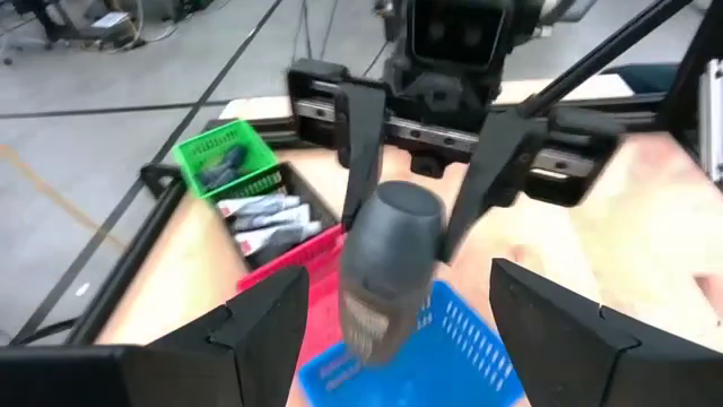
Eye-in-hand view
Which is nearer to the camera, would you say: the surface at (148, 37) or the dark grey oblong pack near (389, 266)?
the dark grey oblong pack near (389, 266)
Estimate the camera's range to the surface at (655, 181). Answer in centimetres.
46.2 centimetres
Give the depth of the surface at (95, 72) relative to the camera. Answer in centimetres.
310.3 centimetres
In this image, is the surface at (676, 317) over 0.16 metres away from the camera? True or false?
true
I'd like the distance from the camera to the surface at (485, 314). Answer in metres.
0.361 metres
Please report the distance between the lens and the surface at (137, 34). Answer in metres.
3.381 metres
